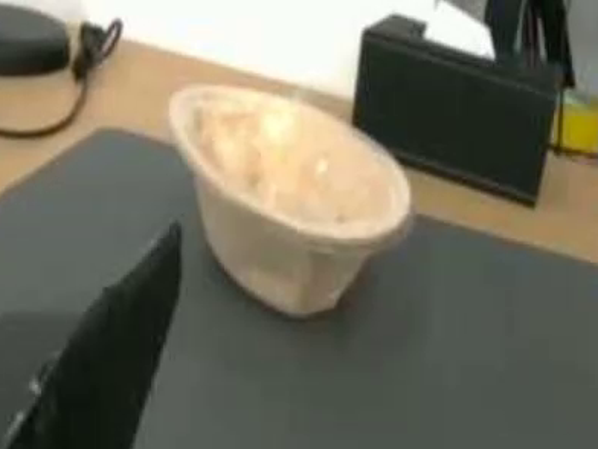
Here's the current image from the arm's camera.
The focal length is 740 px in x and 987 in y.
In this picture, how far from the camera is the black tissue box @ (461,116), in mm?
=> 731 mm
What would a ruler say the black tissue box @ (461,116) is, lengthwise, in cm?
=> 19.5 cm
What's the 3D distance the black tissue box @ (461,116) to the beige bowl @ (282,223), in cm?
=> 35.0 cm
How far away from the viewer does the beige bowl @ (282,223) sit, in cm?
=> 41.7 cm
